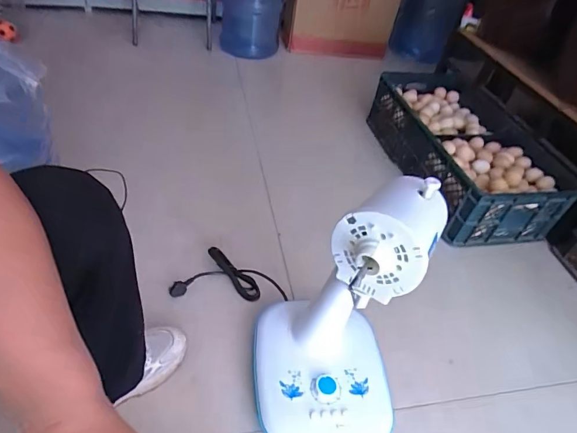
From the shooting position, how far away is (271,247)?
0.990 metres

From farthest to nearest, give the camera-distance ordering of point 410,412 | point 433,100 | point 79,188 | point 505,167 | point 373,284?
point 433,100
point 505,167
point 410,412
point 373,284
point 79,188

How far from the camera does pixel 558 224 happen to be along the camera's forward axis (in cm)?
108.0

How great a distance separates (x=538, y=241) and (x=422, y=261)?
32.91 inches

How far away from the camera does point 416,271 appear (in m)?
0.478

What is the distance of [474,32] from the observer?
1310 millimetres

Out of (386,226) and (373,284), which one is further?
(373,284)

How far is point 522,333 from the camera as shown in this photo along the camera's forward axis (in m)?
0.909

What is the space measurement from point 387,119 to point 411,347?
833 mm

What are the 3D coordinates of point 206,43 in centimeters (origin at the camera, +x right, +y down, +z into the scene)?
(-41.0, -86.2, 201.1)

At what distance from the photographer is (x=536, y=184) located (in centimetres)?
108.7

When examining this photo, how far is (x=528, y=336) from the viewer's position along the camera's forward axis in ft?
2.973

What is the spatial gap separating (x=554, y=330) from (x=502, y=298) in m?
0.121

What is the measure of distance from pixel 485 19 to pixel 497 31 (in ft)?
0.174

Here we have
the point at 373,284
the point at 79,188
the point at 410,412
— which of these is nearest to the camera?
the point at 79,188

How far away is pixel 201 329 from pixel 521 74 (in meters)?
1.263

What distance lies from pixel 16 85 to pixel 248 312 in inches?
24.34

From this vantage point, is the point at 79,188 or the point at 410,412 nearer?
the point at 79,188

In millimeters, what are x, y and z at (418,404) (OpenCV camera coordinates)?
(249, 358, 780)

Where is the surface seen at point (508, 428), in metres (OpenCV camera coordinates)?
(0.407, 0.391, 0.758)

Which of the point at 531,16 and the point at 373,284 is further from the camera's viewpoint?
the point at 531,16

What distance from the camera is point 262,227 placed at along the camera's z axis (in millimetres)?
1025

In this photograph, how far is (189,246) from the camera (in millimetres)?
1003
